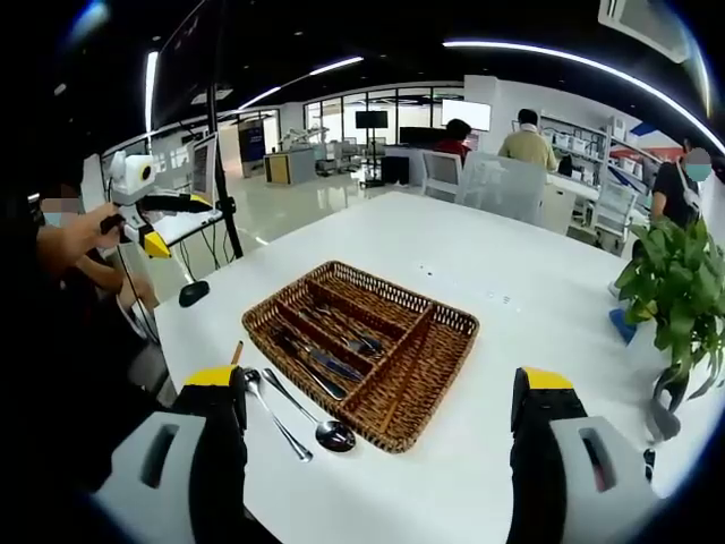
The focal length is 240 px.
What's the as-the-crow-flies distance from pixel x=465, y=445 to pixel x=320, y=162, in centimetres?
583.0cm

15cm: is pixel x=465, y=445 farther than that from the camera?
Yes

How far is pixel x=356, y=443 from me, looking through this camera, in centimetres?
25.0cm

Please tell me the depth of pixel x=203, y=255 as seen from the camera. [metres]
2.383m

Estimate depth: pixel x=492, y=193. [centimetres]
109.0cm

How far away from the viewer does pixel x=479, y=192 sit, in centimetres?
113.3cm

